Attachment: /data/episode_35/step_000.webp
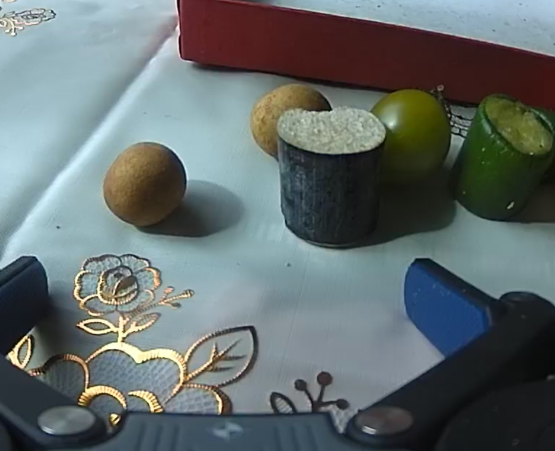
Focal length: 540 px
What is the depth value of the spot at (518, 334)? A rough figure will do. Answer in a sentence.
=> The spot at (518, 334) appears at a camera distance of 9 cm.
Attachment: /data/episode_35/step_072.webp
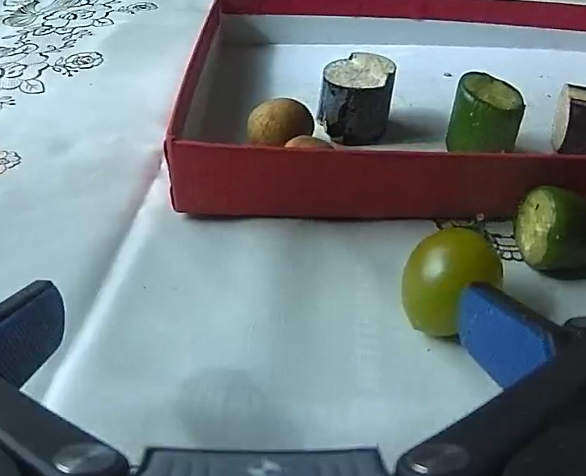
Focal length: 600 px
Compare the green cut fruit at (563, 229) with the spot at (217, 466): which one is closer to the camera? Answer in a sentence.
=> The green cut fruit at (563, 229) and the spot at (217, 466) differ in depth, and the closer of them is the spot at (217, 466).
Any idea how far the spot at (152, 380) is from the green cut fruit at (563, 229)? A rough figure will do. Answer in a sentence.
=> Measured in 3D, the distance from the spot at (152, 380) to the green cut fruit at (563, 229) is 15 cm.
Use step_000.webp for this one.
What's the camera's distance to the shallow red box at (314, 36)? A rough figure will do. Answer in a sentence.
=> Along the camera's viewing axis, the shallow red box at (314, 36) is 22 cm out.
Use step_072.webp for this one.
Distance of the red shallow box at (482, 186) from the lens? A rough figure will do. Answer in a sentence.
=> The red shallow box at (482, 186) appears at a camera distance of 23 cm.
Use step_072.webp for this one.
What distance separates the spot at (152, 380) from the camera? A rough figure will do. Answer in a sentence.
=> The z-distance from the camera to the spot at (152, 380) is 18 cm.
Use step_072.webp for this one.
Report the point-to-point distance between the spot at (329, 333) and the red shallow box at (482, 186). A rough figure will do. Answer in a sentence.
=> Going straight from the spot at (329, 333) to the red shallow box at (482, 186) covers 8 cm.
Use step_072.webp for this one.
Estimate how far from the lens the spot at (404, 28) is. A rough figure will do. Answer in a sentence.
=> In camera coordinates, the spot at (404, 28) has a depth of 37 cm.
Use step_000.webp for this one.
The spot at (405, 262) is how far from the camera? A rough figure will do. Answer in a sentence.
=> In camera coordinates, the spot at (405, 262) has a depth of 17 cm.
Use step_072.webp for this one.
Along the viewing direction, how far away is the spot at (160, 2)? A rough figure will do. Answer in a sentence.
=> Along the camera's viewing axis, the spot at (160, 2) is 46 cm out.
